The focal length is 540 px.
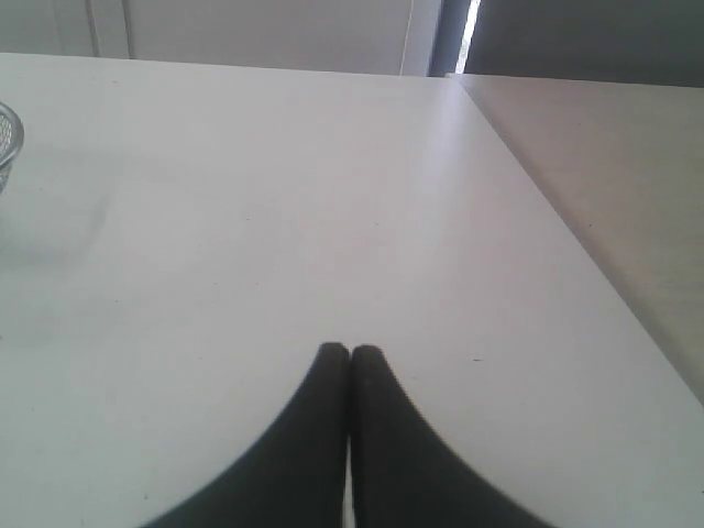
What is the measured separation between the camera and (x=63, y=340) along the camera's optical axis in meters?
0.316

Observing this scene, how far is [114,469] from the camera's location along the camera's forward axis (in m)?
0.255

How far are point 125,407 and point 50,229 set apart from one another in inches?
7.01

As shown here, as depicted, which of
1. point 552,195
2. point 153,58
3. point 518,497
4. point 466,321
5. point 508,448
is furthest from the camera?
point 153,58

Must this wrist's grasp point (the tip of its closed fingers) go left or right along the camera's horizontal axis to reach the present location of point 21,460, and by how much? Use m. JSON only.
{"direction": "left", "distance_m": 0.156}

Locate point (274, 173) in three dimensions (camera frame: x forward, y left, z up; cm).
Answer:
(46.9, 6.6, 5.8)

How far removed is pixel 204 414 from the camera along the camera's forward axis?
0.279m

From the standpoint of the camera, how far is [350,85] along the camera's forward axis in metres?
0.648

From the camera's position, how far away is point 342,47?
0.853 meters

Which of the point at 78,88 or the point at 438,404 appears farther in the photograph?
the point at 78,88

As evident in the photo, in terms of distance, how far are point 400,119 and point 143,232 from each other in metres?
0.300

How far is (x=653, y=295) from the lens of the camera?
384mm

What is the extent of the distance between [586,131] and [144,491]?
555 millimetres

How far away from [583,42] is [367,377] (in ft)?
3.117

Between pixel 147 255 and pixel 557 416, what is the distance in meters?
0.276

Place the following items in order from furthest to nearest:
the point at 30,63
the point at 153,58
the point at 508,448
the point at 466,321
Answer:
the point at 153,58 → the point at 30,63 → the point at 466,321 → the point at 508,448

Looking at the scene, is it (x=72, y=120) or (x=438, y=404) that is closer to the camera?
(x=438, y=404)

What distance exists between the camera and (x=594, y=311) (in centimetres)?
35.3

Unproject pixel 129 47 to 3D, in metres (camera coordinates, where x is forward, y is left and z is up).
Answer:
(0.814, 0.329, 0.287)

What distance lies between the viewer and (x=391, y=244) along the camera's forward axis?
39.7cm

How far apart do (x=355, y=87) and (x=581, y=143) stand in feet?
0.849

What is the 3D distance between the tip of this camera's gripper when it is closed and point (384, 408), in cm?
3.5

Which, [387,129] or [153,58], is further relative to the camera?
[153,58]

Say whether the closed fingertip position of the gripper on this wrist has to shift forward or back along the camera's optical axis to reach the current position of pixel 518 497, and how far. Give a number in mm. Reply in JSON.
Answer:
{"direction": "back", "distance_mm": 60}

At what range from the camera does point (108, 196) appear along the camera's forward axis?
0.430 metres

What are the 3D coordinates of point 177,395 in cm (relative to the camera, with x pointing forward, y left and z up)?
(28.8, 9.1, -8.2)

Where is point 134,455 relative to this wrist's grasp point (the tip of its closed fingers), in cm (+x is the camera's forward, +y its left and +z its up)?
(14.0, 10.4, -6.9)
